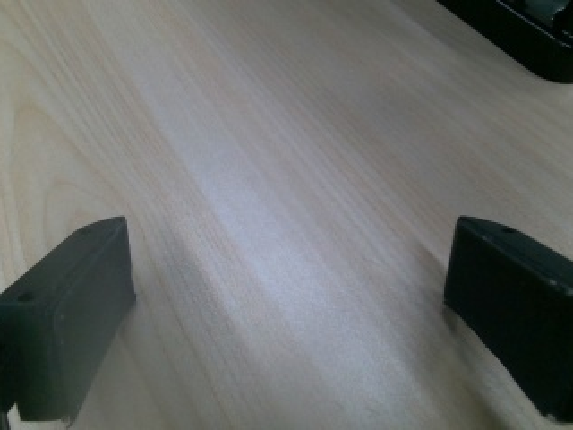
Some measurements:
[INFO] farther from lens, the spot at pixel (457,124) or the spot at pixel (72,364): the spot at pixel (457,124)
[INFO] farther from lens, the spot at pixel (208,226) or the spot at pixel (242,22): the spot at pixel (242,22)
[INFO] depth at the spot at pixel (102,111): 0.129 m
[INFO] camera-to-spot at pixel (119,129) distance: 0.126 m
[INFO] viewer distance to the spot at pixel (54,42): 0.144 m
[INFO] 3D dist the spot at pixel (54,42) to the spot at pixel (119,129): 0.056 m
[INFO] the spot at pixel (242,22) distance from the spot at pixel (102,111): 0.067 m
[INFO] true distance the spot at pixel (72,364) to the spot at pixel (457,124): 0.129 m
